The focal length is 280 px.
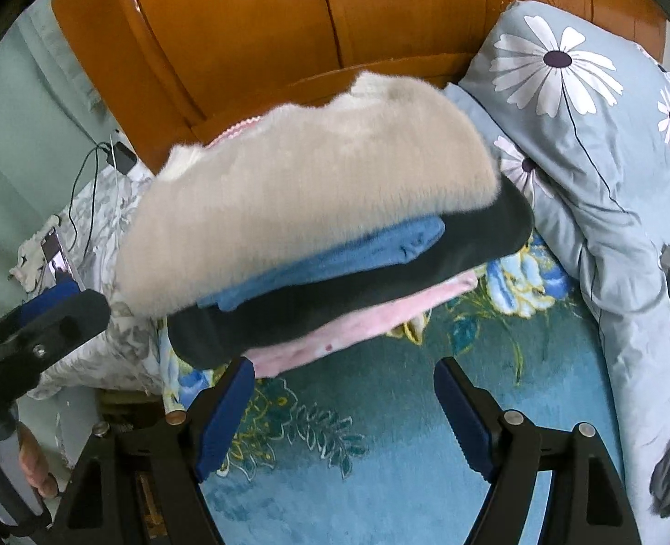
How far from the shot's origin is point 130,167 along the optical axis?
1.488 feet

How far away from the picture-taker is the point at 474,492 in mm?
195

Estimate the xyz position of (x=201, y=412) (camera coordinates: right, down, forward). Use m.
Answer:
(-0.041, 0.042, 0.071)

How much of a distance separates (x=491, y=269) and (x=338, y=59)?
1.402 ft

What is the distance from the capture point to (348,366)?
0.991ft

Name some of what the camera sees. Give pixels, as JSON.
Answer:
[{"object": "blue-grey daisy quilt", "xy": [596, 154]}, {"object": "black garment", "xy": [390, 273]}, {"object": "blue garment", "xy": [343, 254]}]

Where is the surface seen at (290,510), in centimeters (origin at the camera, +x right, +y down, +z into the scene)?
(-5.3, 27.1, 23.4)

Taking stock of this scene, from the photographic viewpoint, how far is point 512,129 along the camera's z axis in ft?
1.077

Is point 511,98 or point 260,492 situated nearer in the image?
point 260,492

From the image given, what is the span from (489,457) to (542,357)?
11.60 inches

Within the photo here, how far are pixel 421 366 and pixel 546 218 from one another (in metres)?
0.271

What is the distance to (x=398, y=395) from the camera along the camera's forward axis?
0.270m

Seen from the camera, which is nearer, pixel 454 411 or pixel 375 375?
pixel 454 411

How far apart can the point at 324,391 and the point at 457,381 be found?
23.6cm

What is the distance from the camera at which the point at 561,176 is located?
0.270 m

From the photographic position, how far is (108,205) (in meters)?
0.436

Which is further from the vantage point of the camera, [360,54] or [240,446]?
[360,54]

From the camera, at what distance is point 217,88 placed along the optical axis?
1.248 feet
